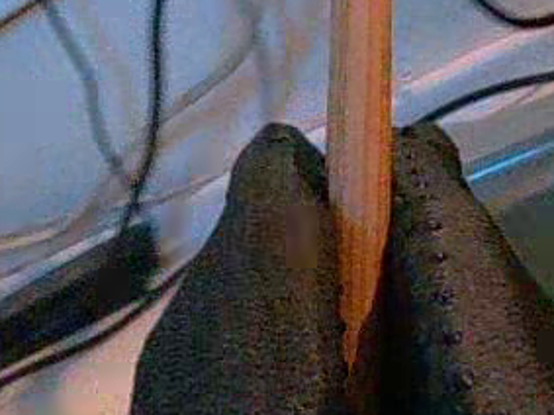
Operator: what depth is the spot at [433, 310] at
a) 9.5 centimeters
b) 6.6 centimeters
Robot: b
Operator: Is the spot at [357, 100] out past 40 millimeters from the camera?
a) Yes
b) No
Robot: a
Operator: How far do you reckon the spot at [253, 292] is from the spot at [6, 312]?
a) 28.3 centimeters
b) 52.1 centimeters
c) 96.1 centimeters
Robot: b
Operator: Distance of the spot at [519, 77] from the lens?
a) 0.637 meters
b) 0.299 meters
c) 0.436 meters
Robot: c
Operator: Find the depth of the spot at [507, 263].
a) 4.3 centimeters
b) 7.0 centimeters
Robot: b
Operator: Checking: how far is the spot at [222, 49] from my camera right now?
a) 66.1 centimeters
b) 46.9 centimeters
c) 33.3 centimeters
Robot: b
